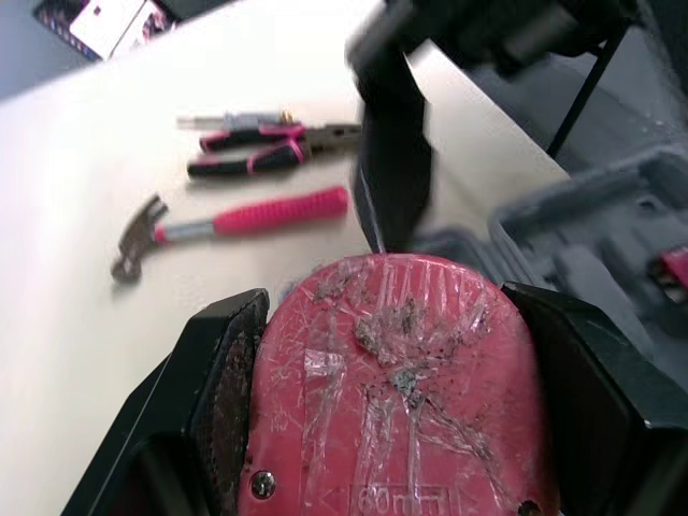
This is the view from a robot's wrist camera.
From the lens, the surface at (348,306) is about 3.4 in away.
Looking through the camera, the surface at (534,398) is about 3.0 in away.
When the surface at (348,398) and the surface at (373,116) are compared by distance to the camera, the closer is the surface at (348,398).
